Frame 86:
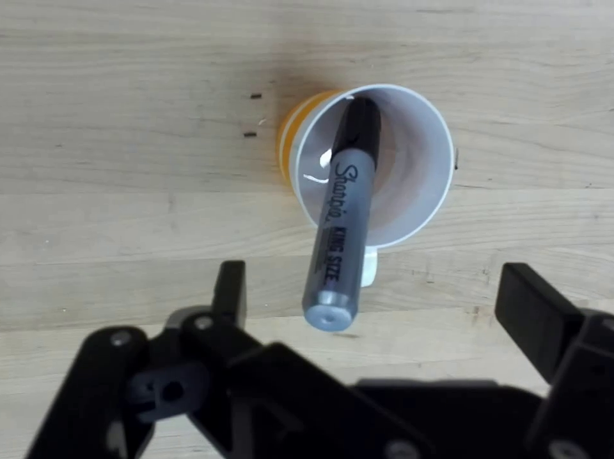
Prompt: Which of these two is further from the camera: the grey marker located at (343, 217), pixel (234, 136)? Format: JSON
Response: {"estimate": "pixel (234, 136)"}

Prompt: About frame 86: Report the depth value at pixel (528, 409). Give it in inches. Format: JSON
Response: {"estimate_in": 3.6}

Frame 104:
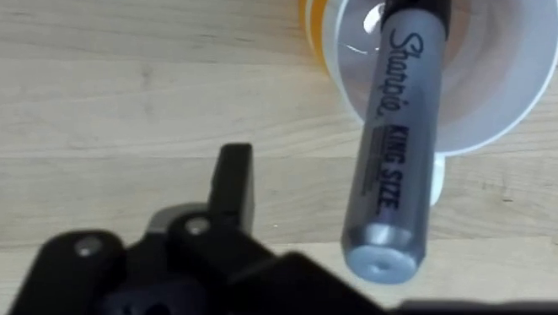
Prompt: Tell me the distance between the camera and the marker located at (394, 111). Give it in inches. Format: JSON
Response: {"estimate_in": 6.6}

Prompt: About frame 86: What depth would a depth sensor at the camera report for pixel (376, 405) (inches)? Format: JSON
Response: {"estimate_in": 3.2}

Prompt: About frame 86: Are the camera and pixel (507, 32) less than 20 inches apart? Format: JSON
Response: {"estimate": true}

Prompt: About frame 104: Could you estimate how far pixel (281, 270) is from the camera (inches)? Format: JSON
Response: {"estimate_in": 3.8}

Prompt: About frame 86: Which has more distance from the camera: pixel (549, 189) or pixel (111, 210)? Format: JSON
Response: {"estimate": "pixel (549, 189)"}

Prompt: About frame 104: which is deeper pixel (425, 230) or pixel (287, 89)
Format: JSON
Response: {"estimate": "pixel (287, 89)"}

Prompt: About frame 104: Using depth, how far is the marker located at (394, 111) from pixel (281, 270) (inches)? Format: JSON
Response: {"estimate_in": 3.3}

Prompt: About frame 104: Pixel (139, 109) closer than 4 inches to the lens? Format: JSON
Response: {"estimate": false}

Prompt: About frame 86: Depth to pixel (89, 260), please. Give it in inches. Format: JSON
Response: {"estimate_in": 10.7}

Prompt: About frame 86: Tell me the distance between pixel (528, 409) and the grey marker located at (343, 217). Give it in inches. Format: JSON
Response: {"estimate_in": 4.3}

